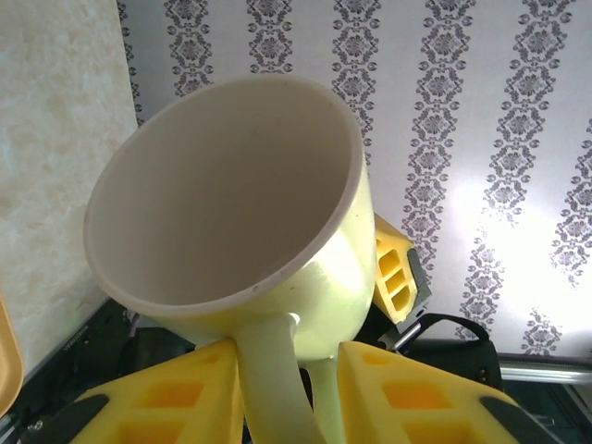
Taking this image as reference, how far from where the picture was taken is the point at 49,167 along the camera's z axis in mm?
392

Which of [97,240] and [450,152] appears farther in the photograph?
[450,152]

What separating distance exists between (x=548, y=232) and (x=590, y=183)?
0.102 meters

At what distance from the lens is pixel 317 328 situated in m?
0.095

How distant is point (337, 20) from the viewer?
1.806ft

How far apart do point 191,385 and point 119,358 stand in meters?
0.407

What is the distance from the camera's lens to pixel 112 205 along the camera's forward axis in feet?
0.361

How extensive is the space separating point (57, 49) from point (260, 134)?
1.315 ft

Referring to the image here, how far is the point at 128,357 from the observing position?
0.419 metres

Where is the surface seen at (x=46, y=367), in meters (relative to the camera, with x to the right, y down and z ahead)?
(-0.263, 0.154, 0.389)

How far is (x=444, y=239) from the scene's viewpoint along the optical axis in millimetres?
671

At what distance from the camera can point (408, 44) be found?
1.814 feet

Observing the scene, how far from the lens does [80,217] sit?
0.443 m

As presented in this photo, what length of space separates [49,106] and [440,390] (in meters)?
0.459

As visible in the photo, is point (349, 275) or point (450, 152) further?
point (450, 152)

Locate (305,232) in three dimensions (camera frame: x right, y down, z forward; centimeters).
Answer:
(0.6, 0.3, 14.2)

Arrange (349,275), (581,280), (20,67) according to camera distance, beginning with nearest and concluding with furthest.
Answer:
(349,275)
(20,67)
(581,280)
